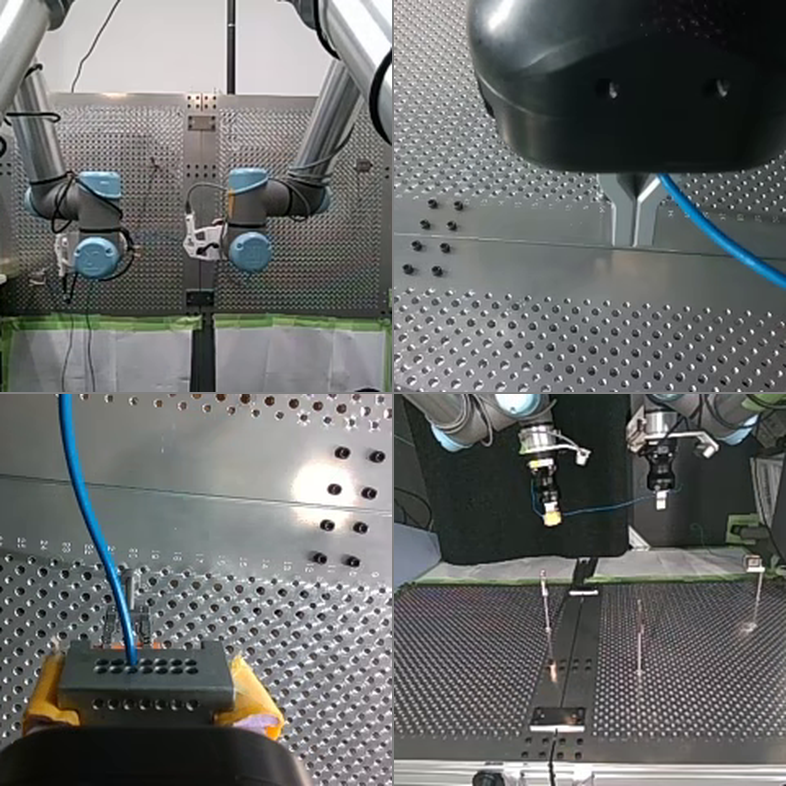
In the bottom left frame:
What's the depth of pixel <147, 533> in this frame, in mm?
approx. 434mm
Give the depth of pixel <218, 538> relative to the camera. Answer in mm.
approx. 443mm
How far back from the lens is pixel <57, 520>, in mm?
approx. 421mm
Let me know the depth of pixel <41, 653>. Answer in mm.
approx. 453mm
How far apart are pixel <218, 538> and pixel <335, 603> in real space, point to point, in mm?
approx. 127mm
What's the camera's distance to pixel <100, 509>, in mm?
approx. 423mm
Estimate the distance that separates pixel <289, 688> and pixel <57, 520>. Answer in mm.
approx. 274mm
